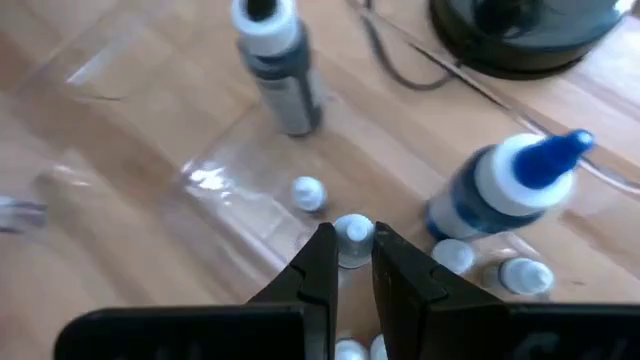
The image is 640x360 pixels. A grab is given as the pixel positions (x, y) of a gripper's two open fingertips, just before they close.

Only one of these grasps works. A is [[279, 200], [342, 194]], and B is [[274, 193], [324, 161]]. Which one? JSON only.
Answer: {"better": "A", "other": "slips"}

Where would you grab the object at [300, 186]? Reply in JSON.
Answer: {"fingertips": [[284, 213], [337, 183]]}

